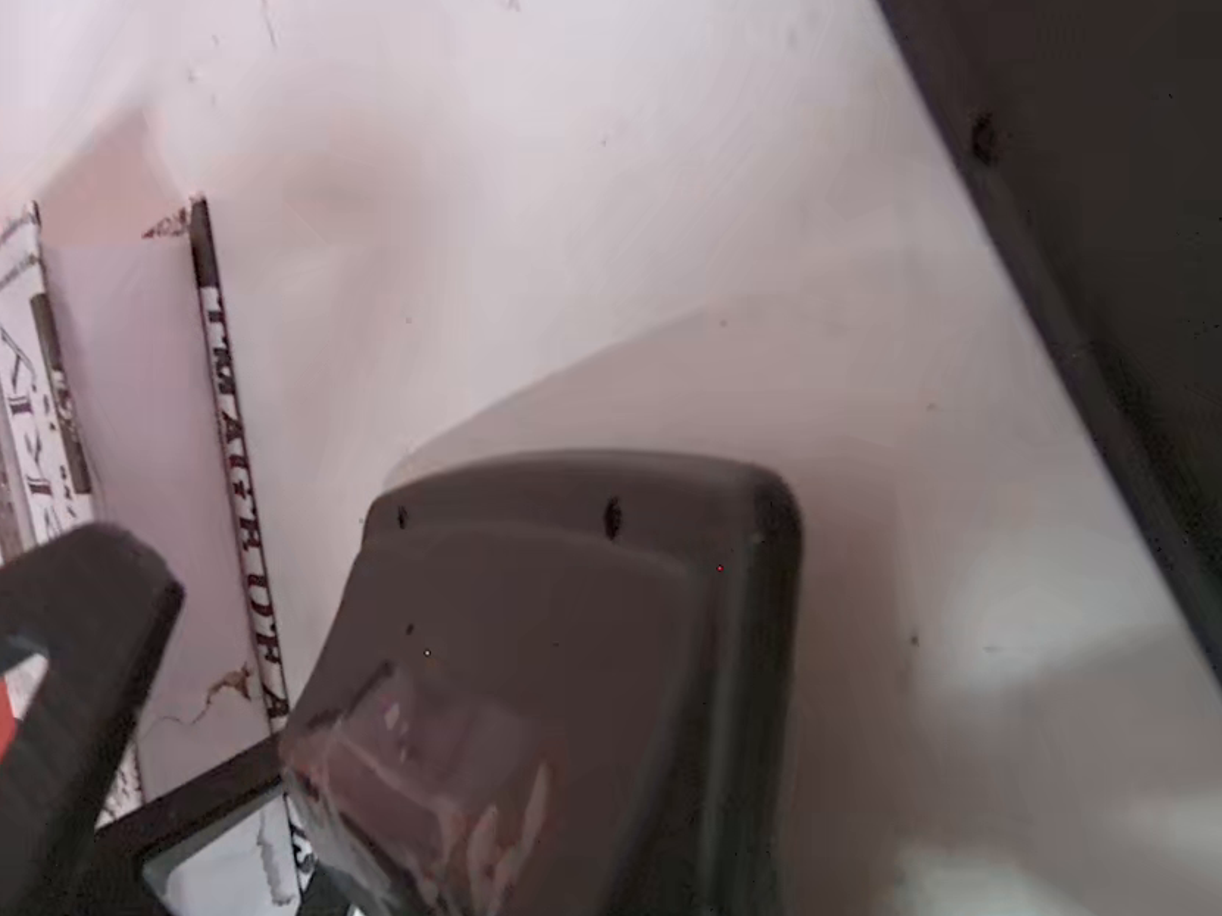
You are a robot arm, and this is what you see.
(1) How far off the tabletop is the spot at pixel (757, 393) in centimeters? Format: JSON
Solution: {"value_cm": 0.0}
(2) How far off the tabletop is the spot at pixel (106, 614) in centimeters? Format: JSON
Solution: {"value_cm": 7.4}
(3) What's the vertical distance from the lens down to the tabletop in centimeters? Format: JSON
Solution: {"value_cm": 10.3}
